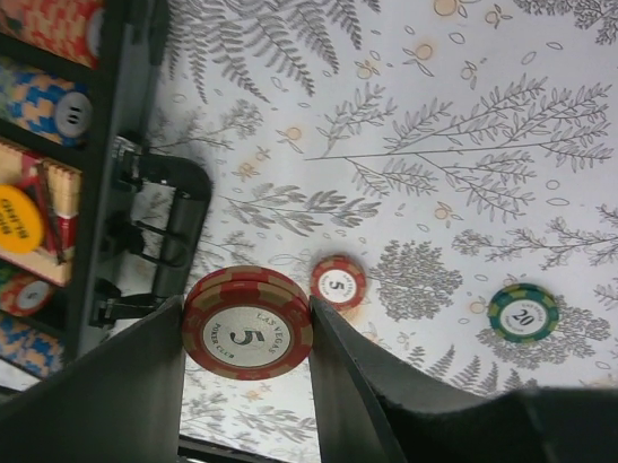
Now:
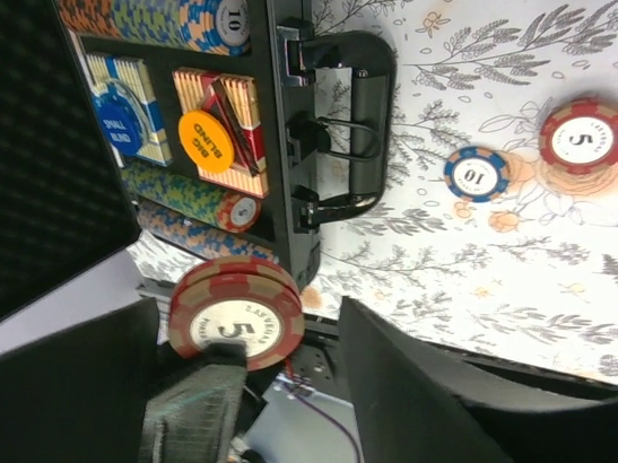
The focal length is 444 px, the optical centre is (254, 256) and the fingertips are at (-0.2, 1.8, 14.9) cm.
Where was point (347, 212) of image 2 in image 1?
[146, 312]
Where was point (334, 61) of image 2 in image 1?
[161, 178]
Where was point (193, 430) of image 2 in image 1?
out of view
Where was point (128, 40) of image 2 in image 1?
out of view
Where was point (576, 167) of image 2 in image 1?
[332, 304]
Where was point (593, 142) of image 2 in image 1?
[344, 289]
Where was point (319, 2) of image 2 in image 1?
[155, 123]
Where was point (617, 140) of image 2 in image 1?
[357, 291]
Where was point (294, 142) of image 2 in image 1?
[110, 240]
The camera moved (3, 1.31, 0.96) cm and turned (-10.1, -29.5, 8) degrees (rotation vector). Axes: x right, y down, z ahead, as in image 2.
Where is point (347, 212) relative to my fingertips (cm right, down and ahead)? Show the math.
Same point in image 1: (146, 312)
Lens distortion: small
Corrected for the turn = (146, 312) rotated by (10.1, 29.5, -8) degrees = (383, 230)
Parallax in x = 383 - 347 = 36 px
Pixels from centre = 383 - 254 = 129 px
Depth = (focal length * move right - pixels from centre * move ahead) / parallax = (444 * 3 - 129 * 0.96) / 36 = (1332 - 123.84) / 36 = 1208.16 / 36 = 33.6 cm
Right of the camera = (x - centre x) * depth / focal length = (347 - 254) * 33.6 / 444 = 7.0 cm
Down from the camera = (y - centre y) * depth / focal length = (212 - 256) * 33.6 / 444 = -3.3 cm
From the fingertips = (right, down, depth) - fingertips = (7.0, -3.3, 33.6) - (-0.2, 1.8, 14.9) = (7.2, -5.1, 18.7) cm
Is that point where the fingertips would close? no
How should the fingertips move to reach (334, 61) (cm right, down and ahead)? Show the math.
Same point in image 1: (161, 178)
Lens distortion: small
Corrected for the turn = (161, 178) rotated by (10.1, 29.5, -8) degrees = (379, 88)
Parallax in x = 379 - 334 = 45 px
Pixels from centre = 379 - 254 = 125 px
Depth = (focal length * move right - pixels from centre * move ahead) / parallax = (444 * 3 - 125 * 0.96) / 45 = (1332 - 120) / 45 = 1212 / 45 = 26.9 cm
Right of the camera = (x - centre x) * depth / focal length = (334 - 254) * 26.9 / 444 = 4.8 cm
Down from the camera = (y - centre y) * depth / focal length = (61 - 256) * 26.9 / 444 = -11.8 cm
From the fingertips = (right, down, depth) - fingertips = (4.8, -11.8, 26.9) - (-0.2, 1.8, 14.9) = (5.0, -13.6, 12.0) cm
Is that point where the fingertips would close? no
